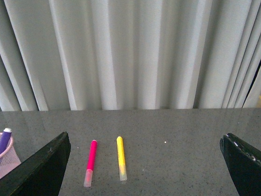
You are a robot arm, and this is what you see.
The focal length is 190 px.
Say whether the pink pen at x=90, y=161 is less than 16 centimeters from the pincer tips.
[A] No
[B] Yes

A

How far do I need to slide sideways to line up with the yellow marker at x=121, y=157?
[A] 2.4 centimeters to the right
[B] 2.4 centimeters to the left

B

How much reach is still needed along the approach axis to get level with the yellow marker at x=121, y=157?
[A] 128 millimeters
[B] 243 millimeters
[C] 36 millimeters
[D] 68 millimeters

B

